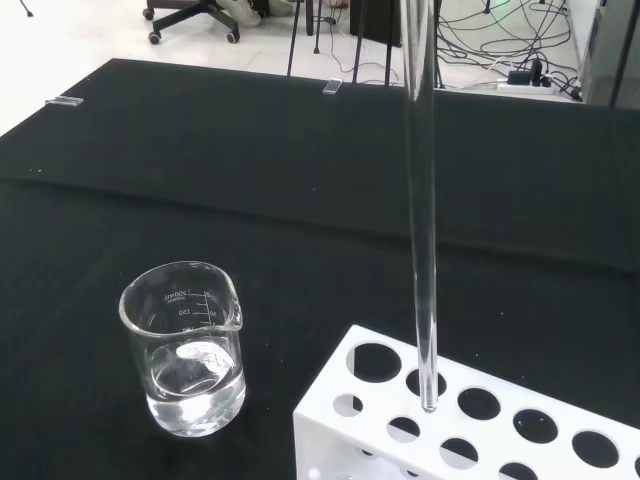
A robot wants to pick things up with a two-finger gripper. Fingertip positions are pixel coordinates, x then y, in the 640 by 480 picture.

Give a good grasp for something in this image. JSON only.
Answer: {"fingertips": [[109, 347], [254, 313]]}

